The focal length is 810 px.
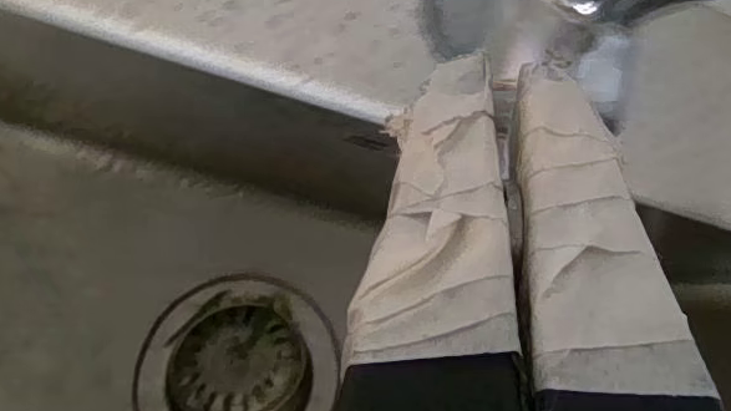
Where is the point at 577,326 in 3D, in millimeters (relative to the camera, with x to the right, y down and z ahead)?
(22, 12, 83)

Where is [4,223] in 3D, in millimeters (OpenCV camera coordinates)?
(-180, 8, 419)

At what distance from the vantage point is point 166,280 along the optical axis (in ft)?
1.464

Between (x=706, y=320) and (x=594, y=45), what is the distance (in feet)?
0.890

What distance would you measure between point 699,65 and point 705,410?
297mm

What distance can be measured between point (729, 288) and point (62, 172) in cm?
35.2

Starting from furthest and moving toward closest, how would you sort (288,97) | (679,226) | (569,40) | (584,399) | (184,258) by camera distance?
(184,258), (679,226), (288,97), (569,40), (584,399)

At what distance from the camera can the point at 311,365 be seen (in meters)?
0.470

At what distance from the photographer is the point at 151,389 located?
0.439 metres

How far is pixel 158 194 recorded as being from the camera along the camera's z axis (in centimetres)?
44.9

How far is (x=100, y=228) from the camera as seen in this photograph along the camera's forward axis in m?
0.436

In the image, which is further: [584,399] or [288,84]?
[288,84]

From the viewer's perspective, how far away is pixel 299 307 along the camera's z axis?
0.471 metres

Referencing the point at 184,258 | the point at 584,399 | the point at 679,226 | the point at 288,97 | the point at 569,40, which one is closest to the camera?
the point at 584,399

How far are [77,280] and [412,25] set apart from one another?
0.785 feet

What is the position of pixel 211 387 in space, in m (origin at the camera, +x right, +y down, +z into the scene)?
(-0.081, 0.095, 0.450)

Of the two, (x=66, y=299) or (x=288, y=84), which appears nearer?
(x=288, y=84)

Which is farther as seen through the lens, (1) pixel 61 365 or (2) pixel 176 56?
(1) pixel 61 365

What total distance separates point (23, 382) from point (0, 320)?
3.2 cm

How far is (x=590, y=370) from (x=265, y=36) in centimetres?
20.9

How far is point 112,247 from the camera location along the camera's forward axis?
43.7 centimetres

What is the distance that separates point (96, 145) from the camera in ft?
1.430

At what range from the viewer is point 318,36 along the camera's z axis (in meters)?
0.276
